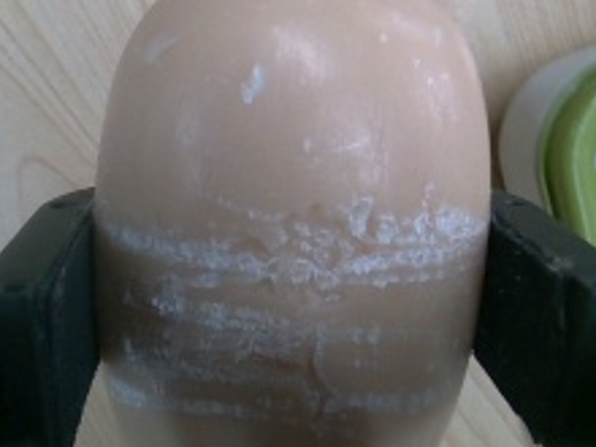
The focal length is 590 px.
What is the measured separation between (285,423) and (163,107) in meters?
0.046

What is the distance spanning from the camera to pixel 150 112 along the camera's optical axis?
7.4 centimetres

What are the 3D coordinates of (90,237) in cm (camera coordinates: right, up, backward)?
(-3.1, -0.2, -8.4)

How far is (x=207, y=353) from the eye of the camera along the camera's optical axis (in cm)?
7.9

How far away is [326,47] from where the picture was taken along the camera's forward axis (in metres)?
0.071

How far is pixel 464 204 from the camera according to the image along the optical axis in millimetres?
81

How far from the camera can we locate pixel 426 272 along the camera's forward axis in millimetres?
80

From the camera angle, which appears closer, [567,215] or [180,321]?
[180,321]

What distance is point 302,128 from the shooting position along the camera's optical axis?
71 millimetres

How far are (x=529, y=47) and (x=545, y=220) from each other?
9.0 cm

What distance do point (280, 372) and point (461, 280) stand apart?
0.028 meters

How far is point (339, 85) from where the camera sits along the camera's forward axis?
7.1 centimetres

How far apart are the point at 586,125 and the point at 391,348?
0.266 feet

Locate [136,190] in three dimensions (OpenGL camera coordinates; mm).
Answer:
(-21, 4, -76)

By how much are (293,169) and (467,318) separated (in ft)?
0.119

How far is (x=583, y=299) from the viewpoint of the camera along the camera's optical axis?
0.073 metres

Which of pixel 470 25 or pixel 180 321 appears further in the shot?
pixel 470 25

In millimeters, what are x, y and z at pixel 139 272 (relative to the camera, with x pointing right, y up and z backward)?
(-21, -7, -78)

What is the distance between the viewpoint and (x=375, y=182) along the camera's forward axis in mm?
74

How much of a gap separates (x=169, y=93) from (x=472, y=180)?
0.137 feet
